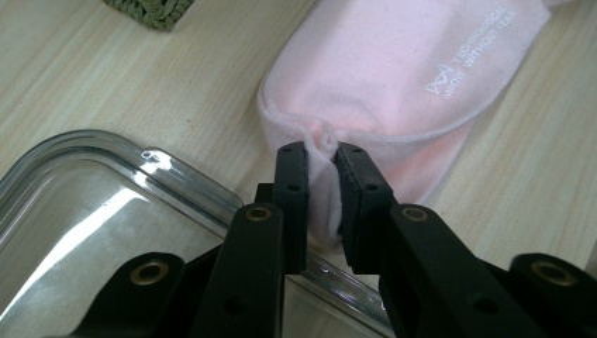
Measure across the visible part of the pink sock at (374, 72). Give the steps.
Real size ~ 7.7 cm
Opposite edges: (304, 23), (466, 137)
Size in the image = sqrt((466 - 304)**2 + (137 - 23)**2) = 198 px
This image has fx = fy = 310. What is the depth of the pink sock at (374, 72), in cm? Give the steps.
Depth = focal length * real size / size in the image = 310 * 7.7 / 198 = 12.1 cm
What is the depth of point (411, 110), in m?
0.111
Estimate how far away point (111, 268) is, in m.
0.110
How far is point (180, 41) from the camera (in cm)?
12.4
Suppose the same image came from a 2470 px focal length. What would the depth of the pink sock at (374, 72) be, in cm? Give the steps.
Depth = focal length * real size / size in the image = 2470 * 7.7 / 198 = 96.1 cm
